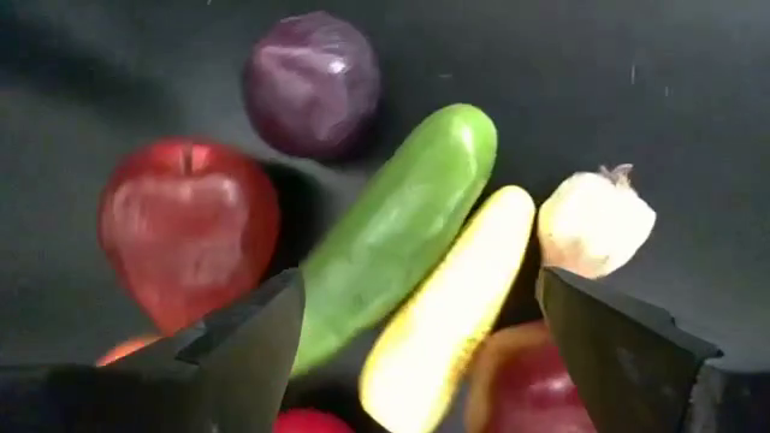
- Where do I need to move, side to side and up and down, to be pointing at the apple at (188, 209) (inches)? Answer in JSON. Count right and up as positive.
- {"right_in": -3.7, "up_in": 0.1}
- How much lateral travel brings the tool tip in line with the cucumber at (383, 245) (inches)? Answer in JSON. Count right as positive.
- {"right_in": -0.5}
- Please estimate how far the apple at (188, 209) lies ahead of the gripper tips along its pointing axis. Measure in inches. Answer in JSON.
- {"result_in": 2.1}
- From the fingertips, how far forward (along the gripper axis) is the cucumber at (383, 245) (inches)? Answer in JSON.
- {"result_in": 2.3}
